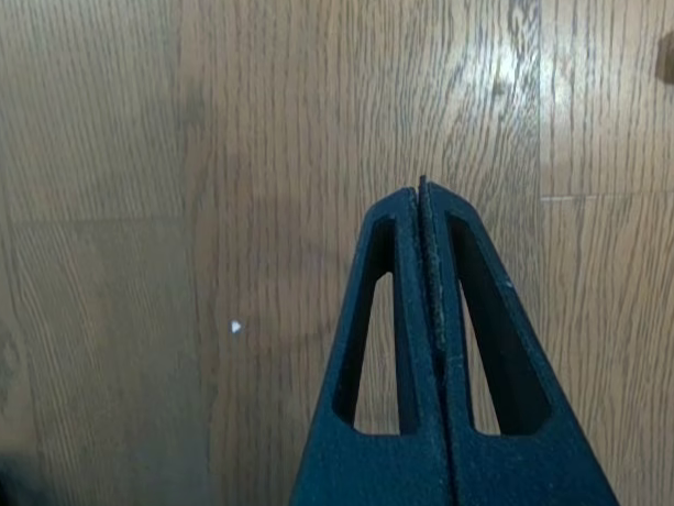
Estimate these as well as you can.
Estimate the distance from the camera to the point at (114, 447). Tell me briefly.
Answer: I'd say 54.3 centimeters.
Estimate the distance from the camera to the point at (195, 447). Tell me briefly.
Answer: I'd say 53.8 centimeters.
Estimate the distance from the camera to the point at (632, 235). Tell me briefly.
Answer: I'd say 49.5 centimeters.
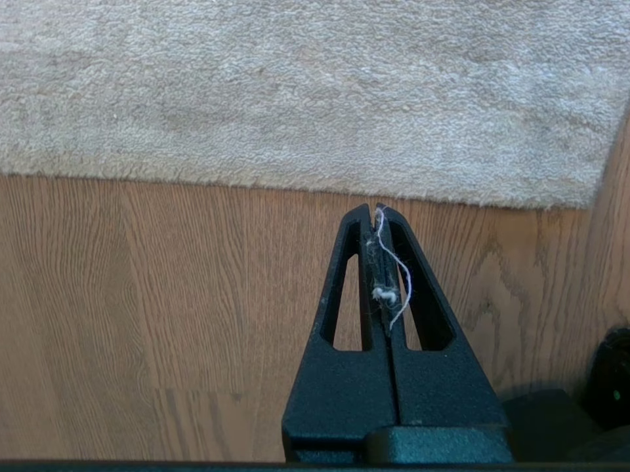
Estimate the distance from the camera to the point at (460, 251). Tell me briefly.
Answer: I'd say 45.6 centimeters.
Estimate the distance from the camera to the point at (138, 238). Tell me briefly.
Answer: I'd say 47.4 centimeters.
Estimate the distance from the camera to the point at (189, 219). Tell me briefly.
Answer: I'd say 46.0 centimeters.
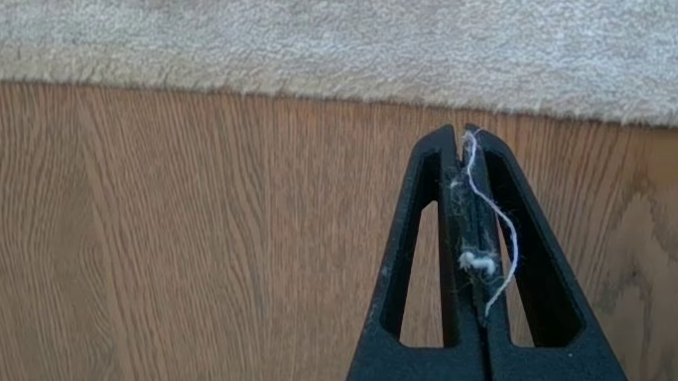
Estimate the distance from the camera to the point at (547, 141). Tell me briefly.
Answer: I'd say 43.5 centimeters.
Estimate the distance from the camera to the point at (477, 74). Tell me briefly.
Answer: I'd say 40.6 centimeters.
Estimate the distance from the camera to the point at (270, 336). Tell me briefly.
Answer: I'd say 52.9 centimeters.
